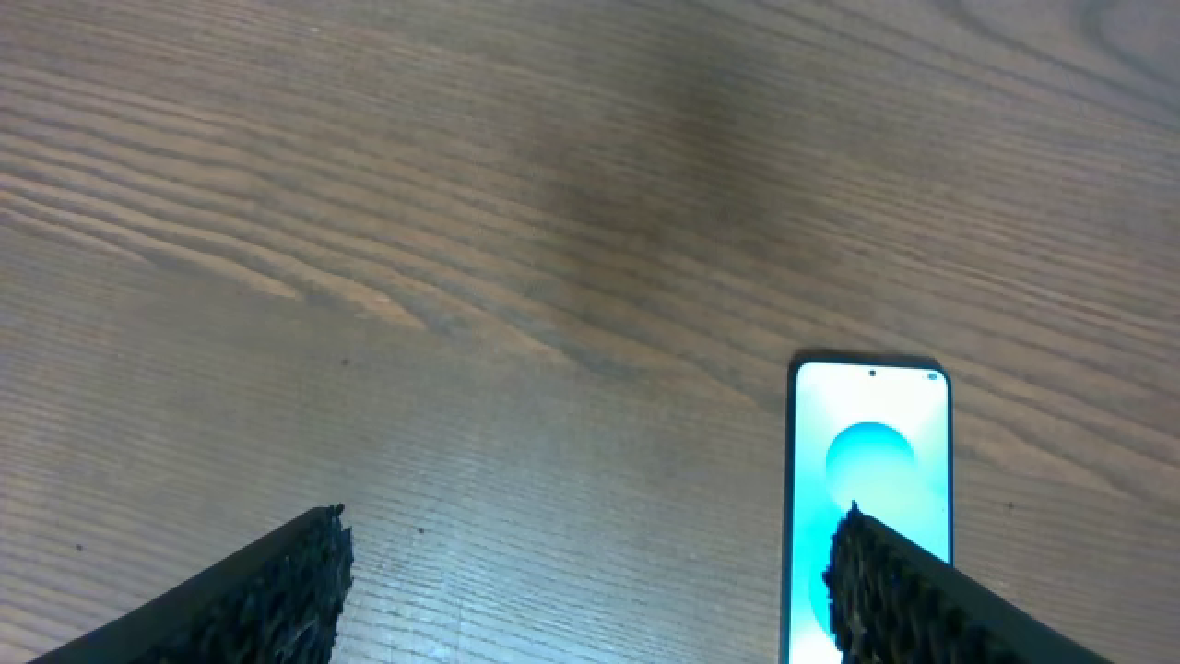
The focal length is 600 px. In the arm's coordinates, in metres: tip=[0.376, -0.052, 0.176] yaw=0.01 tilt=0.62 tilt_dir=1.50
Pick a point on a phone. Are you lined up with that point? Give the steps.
Phone: at (871, 426)
Where the gripper would land if lowered straight down: (567, 470)
Error right in the image ≈ 0.141 m
Error up in the image ≈ 0.021 m
Image right, in the arm's axes = (cos(yaw), sin(yaw)) = (cos(0.01), sin(0.01)) = (1.000, 0.010)
Image up, in the arm's axes = (-sin(yaw), cos(yaw)) = (-0.010, 1.000)
Move = error right × image right + error up × image up = 0.141 × (1.000, 0.010) + 0.021 × (-0.010, 1.000) = (0.141, 0.022) m
Goal = tip + move = (0.376, -0.052) + (0.141, 0.022) = (0.517, -0.030) m
Distance to move = √(0.141² + 0.022²) = 0.143 m
Lined up (within 0.02 m)? 0.143 ≥ 0.02, so no
